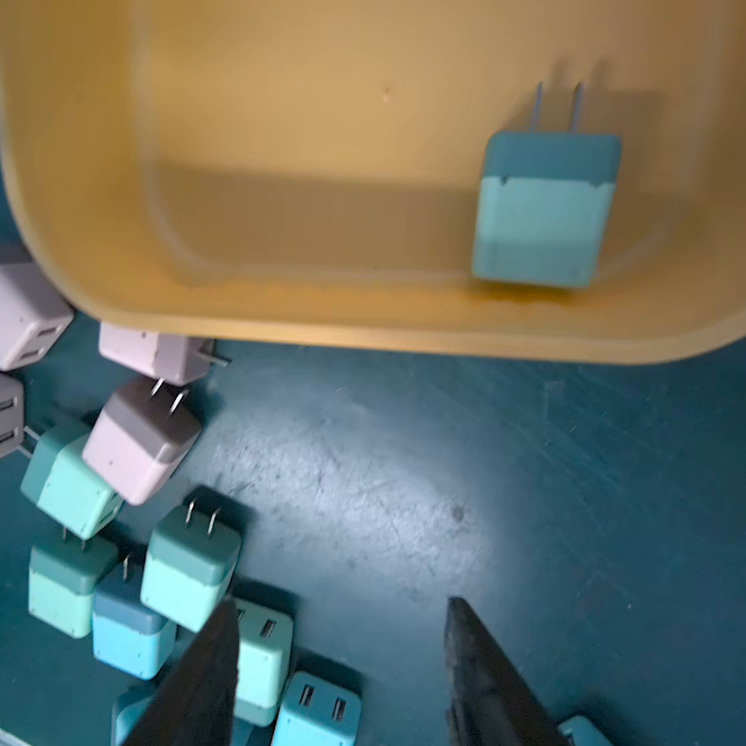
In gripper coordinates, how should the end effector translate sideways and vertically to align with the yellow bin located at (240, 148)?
4.5 centimetres left, then 8.5 centimetres up.
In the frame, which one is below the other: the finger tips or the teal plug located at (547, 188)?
The finger tips.
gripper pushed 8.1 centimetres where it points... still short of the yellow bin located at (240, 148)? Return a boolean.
True
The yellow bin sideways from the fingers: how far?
4.5 centimetres left.
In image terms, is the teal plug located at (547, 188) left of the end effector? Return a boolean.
False
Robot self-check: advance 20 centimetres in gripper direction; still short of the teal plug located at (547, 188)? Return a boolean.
False
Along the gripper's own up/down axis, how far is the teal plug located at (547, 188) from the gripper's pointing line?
7.5 centimetres up.
